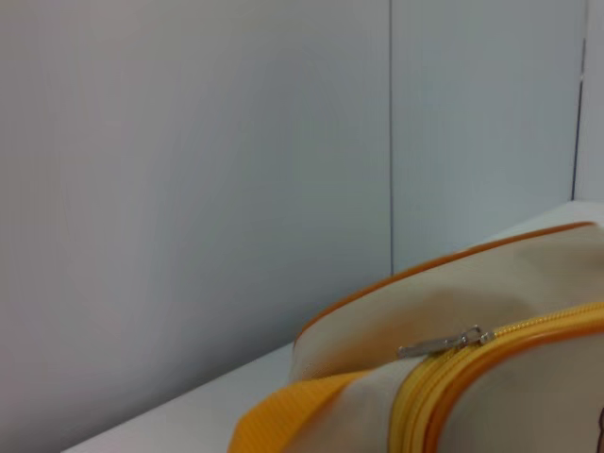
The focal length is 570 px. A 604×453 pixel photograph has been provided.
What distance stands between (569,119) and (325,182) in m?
0.385

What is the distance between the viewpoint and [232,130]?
38.5 cm

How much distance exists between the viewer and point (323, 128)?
43.7 centimetres

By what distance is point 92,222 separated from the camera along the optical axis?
0.337 m

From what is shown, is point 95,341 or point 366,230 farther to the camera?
point 366,230

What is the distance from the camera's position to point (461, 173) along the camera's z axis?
567 mm

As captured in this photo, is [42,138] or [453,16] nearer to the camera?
[42,138]

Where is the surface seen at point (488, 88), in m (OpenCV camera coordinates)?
(0.186, -0.136, 0.558)

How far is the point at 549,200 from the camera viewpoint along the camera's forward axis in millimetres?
687

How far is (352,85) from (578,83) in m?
0.375

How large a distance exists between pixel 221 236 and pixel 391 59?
0.206 m

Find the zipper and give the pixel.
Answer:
(514,343)

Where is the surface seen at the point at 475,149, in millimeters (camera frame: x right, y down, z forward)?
(178, -79, 572)

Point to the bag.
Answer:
(491, 293)

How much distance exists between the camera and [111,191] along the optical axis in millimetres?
340

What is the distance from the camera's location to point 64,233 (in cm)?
32.8

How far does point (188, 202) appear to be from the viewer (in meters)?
0.375

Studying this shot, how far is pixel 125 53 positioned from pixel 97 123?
43mm
